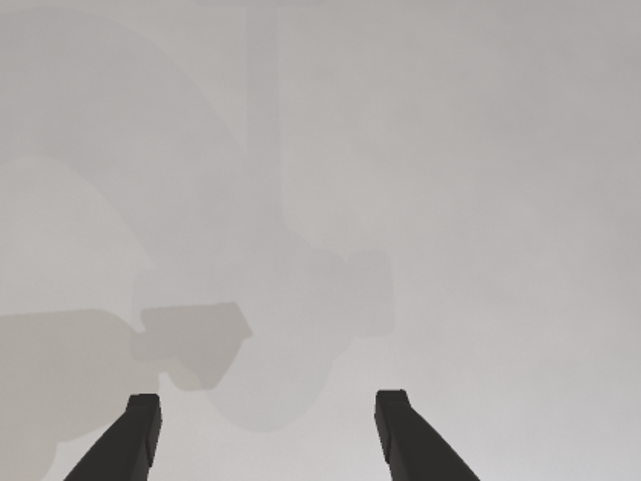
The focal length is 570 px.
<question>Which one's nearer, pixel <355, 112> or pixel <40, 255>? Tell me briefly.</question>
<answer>Pixel <40, 255>, I think.</answer>
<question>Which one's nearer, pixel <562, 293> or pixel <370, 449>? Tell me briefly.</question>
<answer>Pixel <370, 449>, I think.</answer>
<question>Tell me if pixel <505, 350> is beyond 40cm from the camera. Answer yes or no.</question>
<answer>no</answer>
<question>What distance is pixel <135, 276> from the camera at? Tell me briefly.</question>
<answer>I'd estimate 23.7cm.</answer>
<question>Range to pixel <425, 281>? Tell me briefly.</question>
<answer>26.4cm.</answer>
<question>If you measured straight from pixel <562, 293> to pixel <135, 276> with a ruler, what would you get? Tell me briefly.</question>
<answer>Approximately 19.4cm.</answer>
